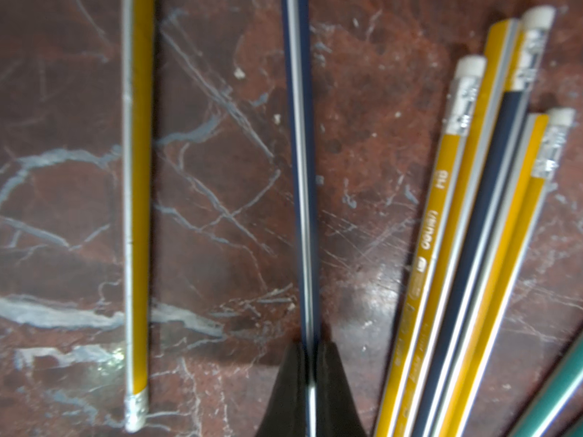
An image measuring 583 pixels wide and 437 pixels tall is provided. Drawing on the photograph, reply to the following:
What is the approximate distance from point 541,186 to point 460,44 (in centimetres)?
4.8

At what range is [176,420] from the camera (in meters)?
0.110

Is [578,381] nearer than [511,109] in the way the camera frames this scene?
No

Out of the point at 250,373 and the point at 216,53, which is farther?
the point at 250,373

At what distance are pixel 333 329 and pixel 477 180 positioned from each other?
0.070 m

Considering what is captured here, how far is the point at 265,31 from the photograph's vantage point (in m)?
0.069

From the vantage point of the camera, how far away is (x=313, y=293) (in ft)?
0.286

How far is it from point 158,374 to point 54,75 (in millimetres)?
102

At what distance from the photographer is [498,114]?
68 mm

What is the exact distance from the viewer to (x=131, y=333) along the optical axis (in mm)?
93

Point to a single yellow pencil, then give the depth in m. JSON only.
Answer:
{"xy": [138, 227], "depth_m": 0.082}

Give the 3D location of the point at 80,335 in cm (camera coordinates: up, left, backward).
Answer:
(-4.2, 7.9, -10.0)

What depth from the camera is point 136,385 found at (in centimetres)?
9.9

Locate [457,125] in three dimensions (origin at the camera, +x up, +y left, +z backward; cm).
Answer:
(2.6, -4.8, -6.7)

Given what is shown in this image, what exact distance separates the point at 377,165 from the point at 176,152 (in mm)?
64

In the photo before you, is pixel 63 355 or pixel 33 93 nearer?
pixel 33 93

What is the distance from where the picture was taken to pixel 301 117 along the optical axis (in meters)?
0.071

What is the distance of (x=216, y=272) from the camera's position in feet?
0.295

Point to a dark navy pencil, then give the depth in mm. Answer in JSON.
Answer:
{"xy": [302, 170], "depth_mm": 75}
